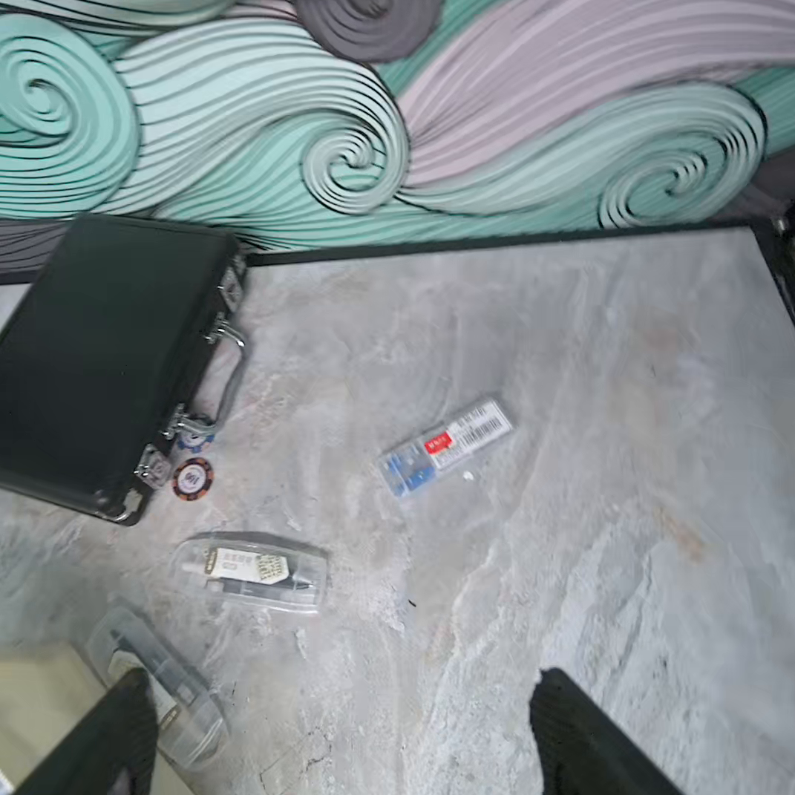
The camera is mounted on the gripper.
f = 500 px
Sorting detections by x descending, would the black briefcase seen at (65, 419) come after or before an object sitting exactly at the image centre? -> after
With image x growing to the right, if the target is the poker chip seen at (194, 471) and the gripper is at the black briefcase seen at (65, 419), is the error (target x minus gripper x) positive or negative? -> positive
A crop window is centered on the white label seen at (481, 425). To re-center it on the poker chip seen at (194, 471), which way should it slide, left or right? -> left
